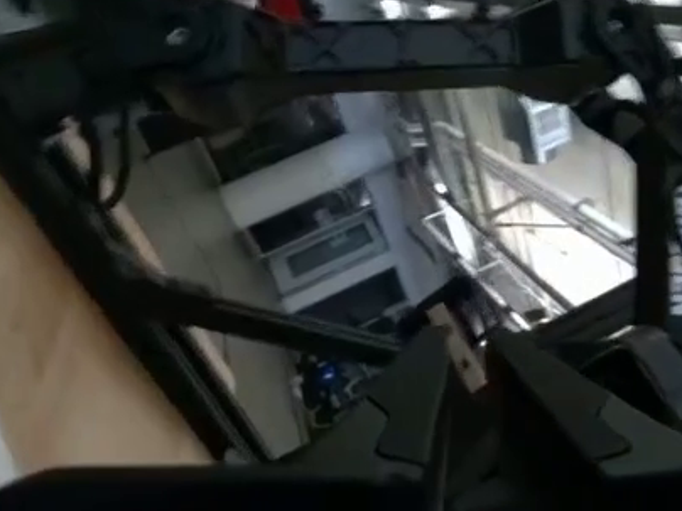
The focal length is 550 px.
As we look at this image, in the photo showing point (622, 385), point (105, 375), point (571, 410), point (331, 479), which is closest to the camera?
point (331, 479)

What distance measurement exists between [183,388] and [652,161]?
0.366 metres

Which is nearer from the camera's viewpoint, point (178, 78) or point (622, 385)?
point (622, 385)

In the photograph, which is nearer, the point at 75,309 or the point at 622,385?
the point at 622,385

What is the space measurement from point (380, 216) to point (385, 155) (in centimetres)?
41.9

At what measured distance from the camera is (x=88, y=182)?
0.370 m

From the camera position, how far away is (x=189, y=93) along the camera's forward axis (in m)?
0.345

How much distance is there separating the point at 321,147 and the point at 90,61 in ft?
11.322

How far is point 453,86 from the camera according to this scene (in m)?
0.369

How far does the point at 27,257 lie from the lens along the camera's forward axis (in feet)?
1.009

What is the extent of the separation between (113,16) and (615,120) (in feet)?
1.107

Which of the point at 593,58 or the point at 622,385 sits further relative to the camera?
the point at 593,58

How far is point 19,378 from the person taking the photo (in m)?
0.253

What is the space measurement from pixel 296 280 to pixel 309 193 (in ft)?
1.943

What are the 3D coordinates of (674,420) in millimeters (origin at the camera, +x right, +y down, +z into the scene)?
(153, 76, 231)

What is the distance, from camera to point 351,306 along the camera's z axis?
3.749 metres

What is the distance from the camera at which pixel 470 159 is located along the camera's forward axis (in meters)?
3.796

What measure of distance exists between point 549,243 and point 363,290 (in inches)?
50.04

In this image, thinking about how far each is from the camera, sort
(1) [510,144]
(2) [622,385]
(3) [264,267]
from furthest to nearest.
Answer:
(3) [264,267], (1) [510,144], (2) [622,385]

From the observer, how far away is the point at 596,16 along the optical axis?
33.4 cm

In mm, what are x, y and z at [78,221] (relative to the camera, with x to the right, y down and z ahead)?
(-155, -20, 352)

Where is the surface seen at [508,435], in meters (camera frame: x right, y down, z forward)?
(0.027, 0.029, 0.084)

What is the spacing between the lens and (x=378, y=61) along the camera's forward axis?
0.352 m
